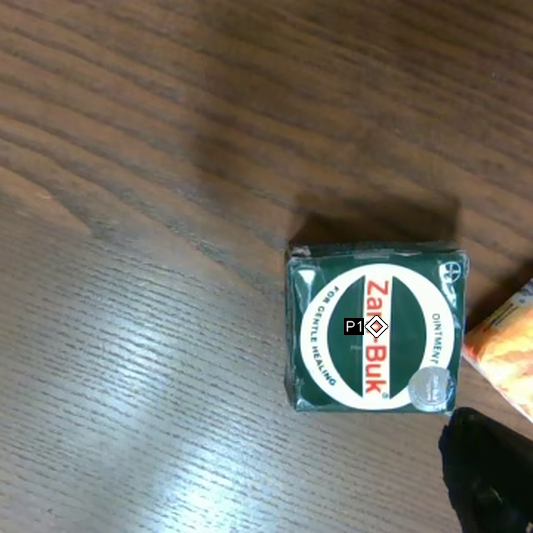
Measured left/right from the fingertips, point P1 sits 6 cm right.
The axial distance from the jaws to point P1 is 8 cm.
